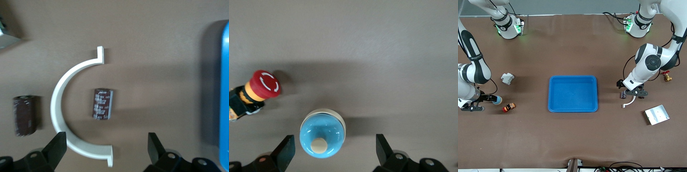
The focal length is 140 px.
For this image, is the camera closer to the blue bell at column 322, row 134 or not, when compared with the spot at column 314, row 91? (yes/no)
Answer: yes
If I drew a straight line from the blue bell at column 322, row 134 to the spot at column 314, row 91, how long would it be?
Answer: 6cm
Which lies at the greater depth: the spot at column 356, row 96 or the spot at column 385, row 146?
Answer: the spot at column 356, row 96
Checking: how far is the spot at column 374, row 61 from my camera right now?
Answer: 18cm
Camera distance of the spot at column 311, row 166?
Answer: 22cm
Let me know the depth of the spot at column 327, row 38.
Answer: 18cm
